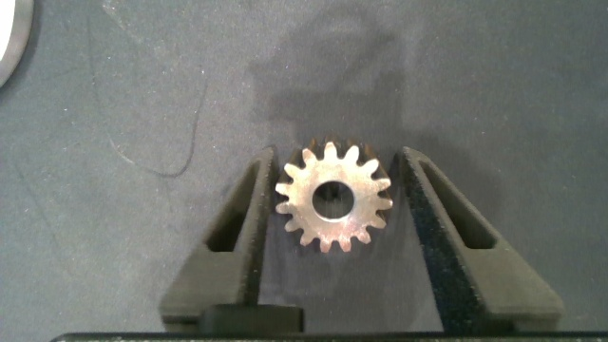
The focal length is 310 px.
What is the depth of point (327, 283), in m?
0.148
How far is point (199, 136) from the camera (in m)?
0.132
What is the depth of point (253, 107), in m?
0.127
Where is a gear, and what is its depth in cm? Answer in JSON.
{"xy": [330, 174], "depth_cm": 11.0}
